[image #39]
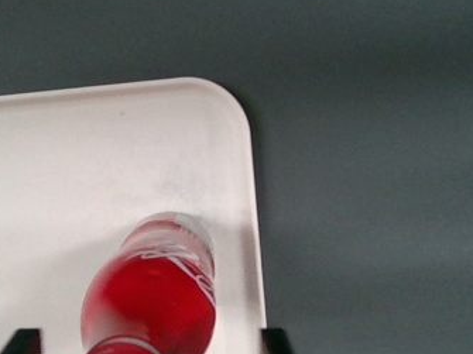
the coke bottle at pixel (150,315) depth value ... 0.174 m
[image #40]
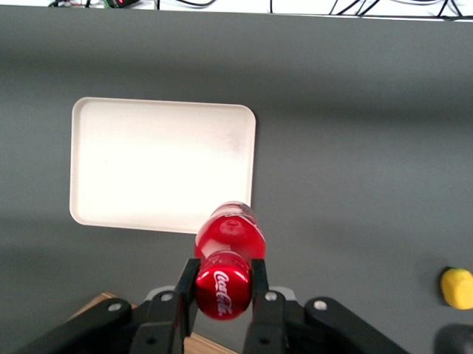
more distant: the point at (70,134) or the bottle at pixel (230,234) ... The point at (70,134)
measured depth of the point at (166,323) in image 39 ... 0.174 m
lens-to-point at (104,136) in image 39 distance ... 0.306 m
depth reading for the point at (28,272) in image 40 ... 0.612 m
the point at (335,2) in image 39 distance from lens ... 0.310 m
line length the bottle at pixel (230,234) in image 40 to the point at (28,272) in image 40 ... 0.652 m
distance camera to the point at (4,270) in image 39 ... 0.308 m
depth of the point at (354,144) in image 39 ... 0.317 m
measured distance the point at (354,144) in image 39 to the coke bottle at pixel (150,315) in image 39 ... 0.182 m
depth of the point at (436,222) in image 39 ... 0.323 m
